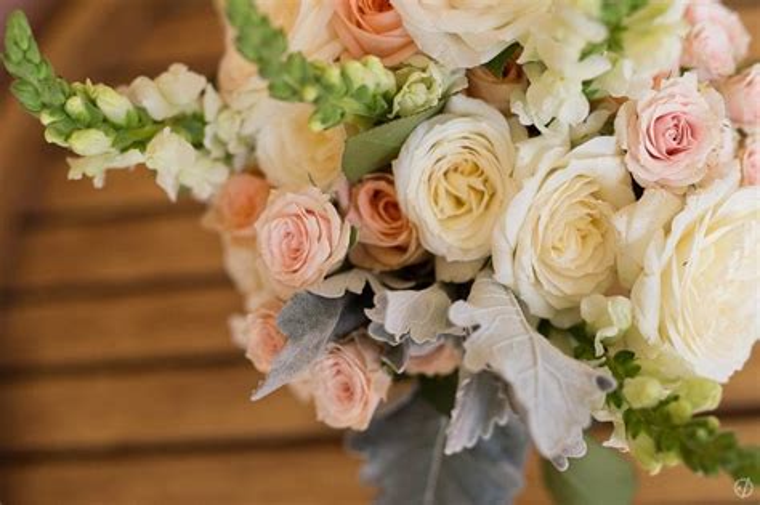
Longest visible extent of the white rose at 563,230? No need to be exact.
8 cm
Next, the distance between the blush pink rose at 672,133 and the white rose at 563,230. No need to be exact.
6 cm
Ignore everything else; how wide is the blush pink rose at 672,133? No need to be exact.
5 cm
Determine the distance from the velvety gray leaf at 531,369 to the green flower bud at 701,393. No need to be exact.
8 cm
